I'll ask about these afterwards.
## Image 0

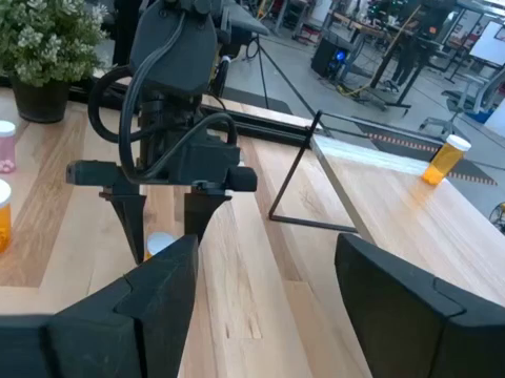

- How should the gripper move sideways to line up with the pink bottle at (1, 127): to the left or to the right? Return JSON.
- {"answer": "left"}
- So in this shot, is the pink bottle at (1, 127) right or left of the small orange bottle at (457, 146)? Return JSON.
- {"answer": "left"}
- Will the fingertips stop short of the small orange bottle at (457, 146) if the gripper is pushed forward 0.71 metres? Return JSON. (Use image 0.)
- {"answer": false}
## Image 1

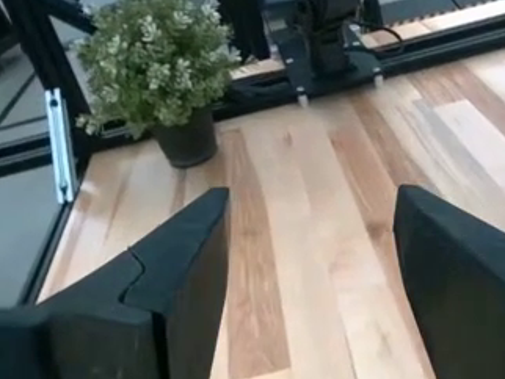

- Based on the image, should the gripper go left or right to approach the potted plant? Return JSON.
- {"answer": "left"}
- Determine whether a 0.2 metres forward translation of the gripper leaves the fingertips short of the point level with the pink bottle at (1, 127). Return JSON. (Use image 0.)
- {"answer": true}
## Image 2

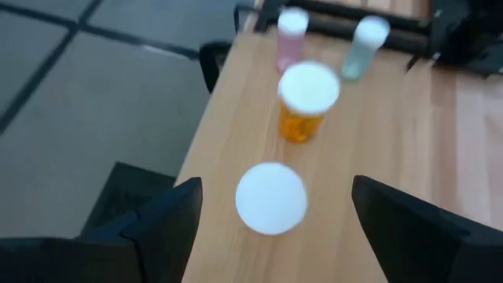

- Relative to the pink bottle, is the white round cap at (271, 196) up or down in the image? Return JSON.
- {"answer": "down"}
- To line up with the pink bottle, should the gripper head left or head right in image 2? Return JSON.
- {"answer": "right"}
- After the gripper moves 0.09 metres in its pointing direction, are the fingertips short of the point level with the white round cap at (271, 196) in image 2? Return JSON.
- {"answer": false}
